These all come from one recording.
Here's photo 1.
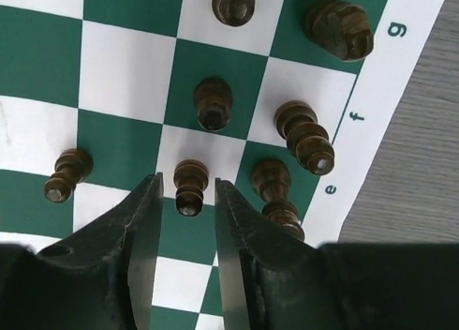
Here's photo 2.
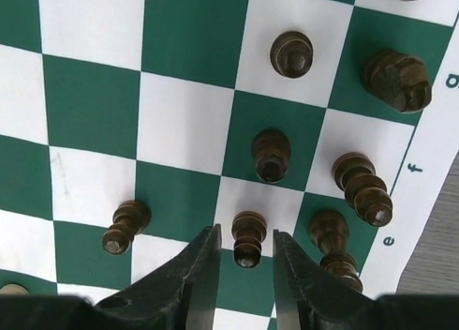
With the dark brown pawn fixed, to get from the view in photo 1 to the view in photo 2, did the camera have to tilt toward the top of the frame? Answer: Yes.
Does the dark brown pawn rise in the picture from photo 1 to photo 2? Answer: No.
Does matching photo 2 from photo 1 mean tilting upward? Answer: Yes.
